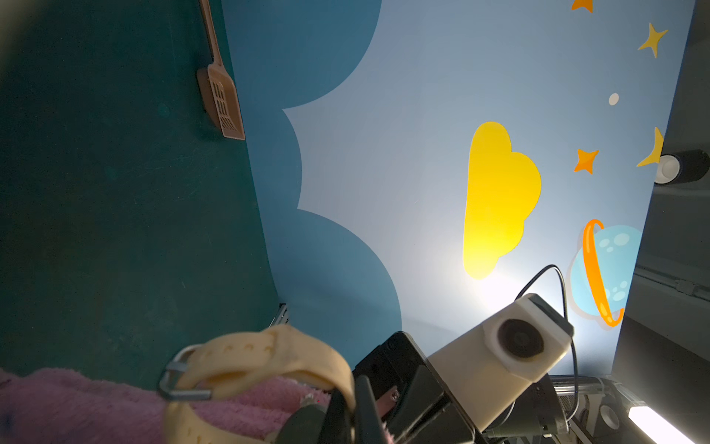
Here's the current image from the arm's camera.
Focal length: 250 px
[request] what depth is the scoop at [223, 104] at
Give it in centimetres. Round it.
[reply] 42
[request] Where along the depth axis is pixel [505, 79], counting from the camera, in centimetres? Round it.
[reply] 51
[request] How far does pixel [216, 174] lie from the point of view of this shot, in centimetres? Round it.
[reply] 41
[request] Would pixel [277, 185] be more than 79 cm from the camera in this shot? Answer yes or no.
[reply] No.
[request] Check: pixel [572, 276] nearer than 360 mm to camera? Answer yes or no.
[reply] No.
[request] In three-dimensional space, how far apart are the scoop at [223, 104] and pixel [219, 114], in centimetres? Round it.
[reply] 5
